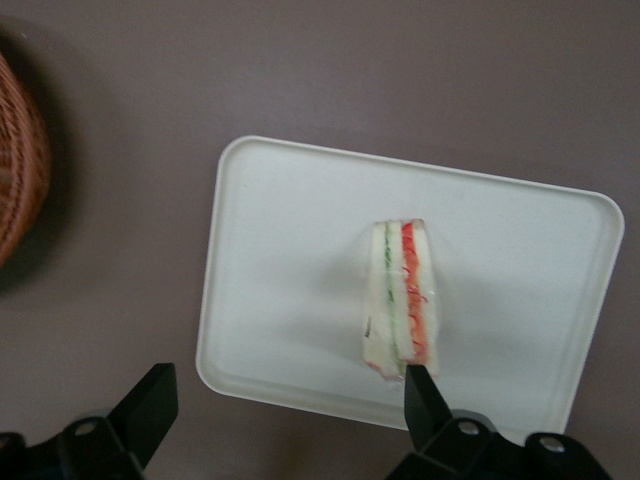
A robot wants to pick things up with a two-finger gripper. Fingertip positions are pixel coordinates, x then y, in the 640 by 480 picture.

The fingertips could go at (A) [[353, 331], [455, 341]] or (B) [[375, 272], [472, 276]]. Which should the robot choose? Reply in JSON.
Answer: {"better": "A", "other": "finger_hits_object"}

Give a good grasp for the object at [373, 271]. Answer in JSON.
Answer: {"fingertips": [[356, 320], [456, 322]]}

